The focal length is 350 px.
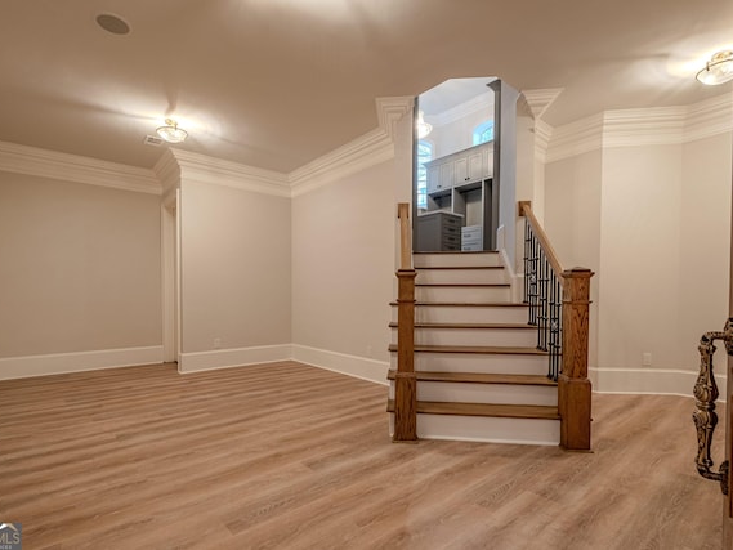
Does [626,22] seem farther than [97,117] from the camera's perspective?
No

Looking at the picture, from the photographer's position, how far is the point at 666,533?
64.8 inches

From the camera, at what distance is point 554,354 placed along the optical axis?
270 centimetres

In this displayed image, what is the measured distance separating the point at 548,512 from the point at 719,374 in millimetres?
2975

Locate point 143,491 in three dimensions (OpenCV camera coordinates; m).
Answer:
(-1.19, 1.15, 1.84)

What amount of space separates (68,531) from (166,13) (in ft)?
9.43

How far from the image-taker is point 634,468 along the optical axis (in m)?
2.21

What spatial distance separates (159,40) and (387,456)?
10.6ft

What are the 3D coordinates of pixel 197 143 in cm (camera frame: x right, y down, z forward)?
(-204, -158, 418)

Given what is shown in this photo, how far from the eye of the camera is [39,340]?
13.8 ft

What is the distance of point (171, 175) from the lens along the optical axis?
15.4 feet

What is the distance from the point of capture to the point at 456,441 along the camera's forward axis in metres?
2.53

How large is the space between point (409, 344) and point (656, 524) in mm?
1481

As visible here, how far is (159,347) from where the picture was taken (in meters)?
5.04

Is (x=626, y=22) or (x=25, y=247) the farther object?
(x=25, y=247)

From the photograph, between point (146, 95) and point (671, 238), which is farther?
point (671, 238)

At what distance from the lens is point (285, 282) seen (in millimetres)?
5430

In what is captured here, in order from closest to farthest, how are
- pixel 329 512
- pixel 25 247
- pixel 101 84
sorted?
1. pixel 329 512
2. pixel 101 84
3. pixel 25 247

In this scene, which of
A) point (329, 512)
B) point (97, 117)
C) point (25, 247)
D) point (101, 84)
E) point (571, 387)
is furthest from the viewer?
point (25, 247)

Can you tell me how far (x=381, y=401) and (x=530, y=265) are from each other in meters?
1.93

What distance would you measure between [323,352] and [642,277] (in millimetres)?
3722

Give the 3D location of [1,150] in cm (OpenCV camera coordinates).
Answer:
(-426, -146, 396)

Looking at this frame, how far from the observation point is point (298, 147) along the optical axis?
4.38 m
